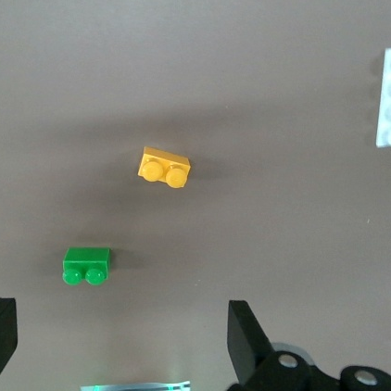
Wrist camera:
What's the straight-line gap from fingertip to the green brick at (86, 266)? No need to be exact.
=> about 35 centimetres
